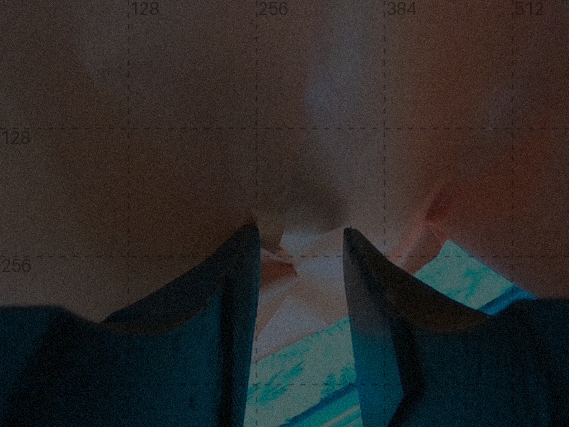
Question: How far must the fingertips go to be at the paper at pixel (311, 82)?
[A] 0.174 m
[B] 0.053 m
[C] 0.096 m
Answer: B

